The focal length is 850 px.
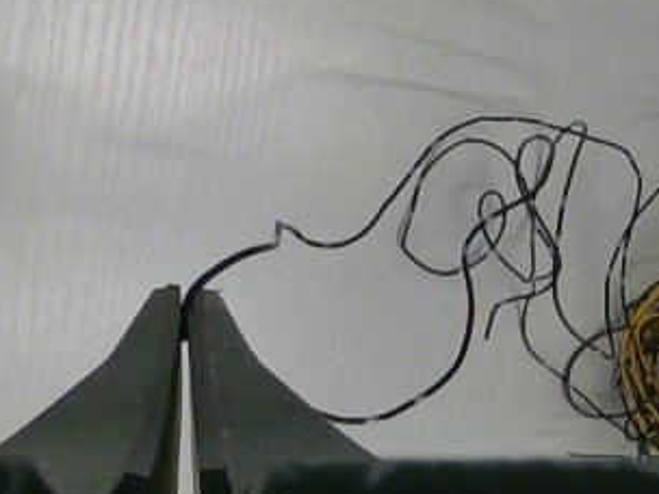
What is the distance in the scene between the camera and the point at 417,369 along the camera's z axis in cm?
36.7

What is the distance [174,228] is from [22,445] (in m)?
0.220

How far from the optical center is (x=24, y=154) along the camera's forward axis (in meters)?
0.260

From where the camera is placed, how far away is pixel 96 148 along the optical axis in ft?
0.889

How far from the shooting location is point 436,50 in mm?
321

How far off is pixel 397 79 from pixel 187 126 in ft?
0.273

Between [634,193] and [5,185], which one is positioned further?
[634,193]

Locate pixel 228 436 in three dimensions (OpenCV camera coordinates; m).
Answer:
(-0.010, 0.018, 0.081)

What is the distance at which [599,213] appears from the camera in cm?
38.6

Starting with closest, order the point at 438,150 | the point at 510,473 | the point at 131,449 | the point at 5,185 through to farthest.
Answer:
1. the point at 510,473
2. the point at 131,449
3. the point at 5,185
4. the point at 438,150

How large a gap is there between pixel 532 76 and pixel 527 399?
148 mm

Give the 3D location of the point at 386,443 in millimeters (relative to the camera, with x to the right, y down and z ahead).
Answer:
(21, 85, 373)

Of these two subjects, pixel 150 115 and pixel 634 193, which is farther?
pixel 634 193

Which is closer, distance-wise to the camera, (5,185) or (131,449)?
(131,449)

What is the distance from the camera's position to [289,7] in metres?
0.288

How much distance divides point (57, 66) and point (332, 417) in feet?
0.599

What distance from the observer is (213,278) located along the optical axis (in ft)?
1.008

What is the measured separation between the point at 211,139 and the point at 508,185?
0.434 feet

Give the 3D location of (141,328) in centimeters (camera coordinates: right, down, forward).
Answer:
(-2.7, 1.2, 11.8)

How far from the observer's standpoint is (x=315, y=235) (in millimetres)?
322

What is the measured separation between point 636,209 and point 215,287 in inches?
7.80

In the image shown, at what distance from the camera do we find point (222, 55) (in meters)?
0.282

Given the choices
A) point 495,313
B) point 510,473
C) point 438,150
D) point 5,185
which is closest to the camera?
point 510,473
